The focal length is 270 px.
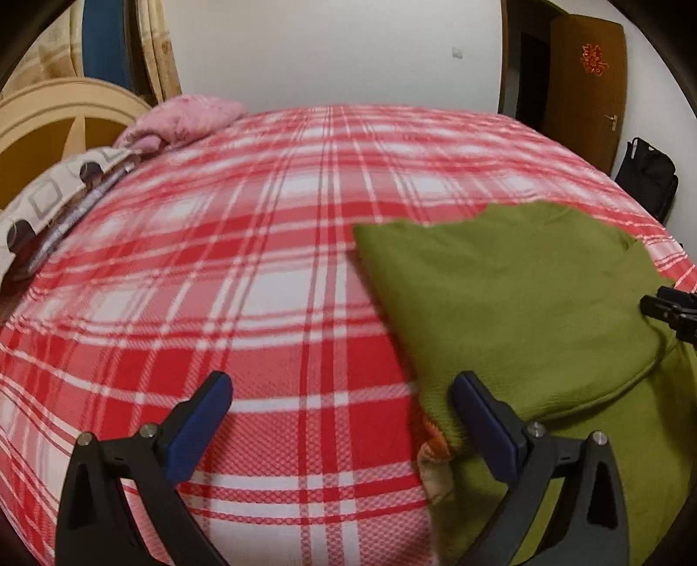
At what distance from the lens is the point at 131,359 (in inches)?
5.61

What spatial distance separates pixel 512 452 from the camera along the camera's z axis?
0.06m

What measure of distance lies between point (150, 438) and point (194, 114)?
102.1 cm

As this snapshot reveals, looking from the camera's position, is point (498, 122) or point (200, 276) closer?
point (200, 276)

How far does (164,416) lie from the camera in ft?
0.38

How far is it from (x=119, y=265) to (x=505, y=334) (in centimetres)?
36.0

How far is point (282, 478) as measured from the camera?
99 mm

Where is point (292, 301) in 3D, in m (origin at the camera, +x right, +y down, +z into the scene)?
(-0.032, 0.003, 0.175)

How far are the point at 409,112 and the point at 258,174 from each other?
76.1cm

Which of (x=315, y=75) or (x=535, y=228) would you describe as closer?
(x=535, y=228)

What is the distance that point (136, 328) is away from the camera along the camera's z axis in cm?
16.2

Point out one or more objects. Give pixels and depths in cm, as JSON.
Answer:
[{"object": "plaid bed", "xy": [262, 283], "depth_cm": 18.9}]

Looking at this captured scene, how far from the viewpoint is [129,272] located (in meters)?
0.21

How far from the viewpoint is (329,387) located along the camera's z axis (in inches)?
5.21

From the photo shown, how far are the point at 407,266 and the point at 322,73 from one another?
1.85 m

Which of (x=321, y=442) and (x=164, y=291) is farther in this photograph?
(x=164, y=291)

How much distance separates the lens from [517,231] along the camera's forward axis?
21.9 cm

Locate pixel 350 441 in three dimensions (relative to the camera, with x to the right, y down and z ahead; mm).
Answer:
(4, 68, 112)
